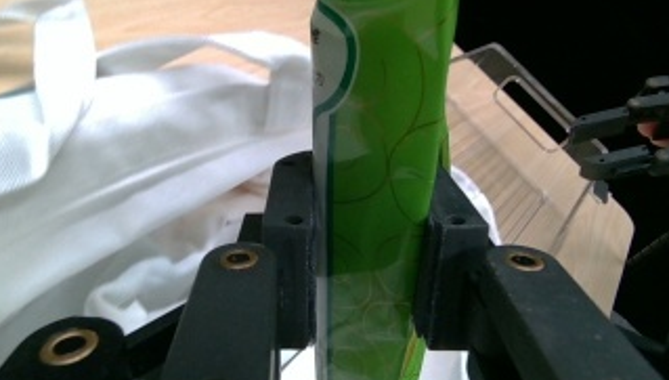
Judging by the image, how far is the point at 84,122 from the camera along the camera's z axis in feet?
0.573

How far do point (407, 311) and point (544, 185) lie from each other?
46.4cm

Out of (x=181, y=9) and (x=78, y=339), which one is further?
(x=181, y=9)

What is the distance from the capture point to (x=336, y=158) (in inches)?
3.25

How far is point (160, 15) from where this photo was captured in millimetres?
361

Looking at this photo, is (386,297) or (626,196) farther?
(626,196)

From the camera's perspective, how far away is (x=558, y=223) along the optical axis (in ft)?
1.558

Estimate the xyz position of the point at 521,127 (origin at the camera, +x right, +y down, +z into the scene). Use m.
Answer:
(0.228, -0.077, 0.561)

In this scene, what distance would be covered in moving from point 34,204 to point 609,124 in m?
0.356

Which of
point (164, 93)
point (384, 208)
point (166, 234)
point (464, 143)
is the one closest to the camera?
point (384, 208)

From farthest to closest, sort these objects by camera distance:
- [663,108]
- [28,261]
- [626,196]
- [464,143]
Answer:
[626,196]
[464,143]
[663,108]
[28,261]

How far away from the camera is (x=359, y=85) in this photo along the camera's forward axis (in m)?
0.076

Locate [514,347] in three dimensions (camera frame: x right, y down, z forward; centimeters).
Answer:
(2.6, 2.2, 6.5)

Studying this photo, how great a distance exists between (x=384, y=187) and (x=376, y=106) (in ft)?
0.049

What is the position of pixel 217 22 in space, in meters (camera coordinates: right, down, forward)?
(-0.102, -0.145, 0.392)

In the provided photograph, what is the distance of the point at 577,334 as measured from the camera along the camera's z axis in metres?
0.060

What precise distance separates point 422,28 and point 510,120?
0.531 meters

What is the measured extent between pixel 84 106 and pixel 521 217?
15.52 inches

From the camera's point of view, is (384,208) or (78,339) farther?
(384,208)

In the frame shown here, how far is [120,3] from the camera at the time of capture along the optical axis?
347 millimetres

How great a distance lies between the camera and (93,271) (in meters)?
0.204

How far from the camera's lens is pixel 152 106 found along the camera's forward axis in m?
0.196

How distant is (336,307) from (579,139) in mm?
315
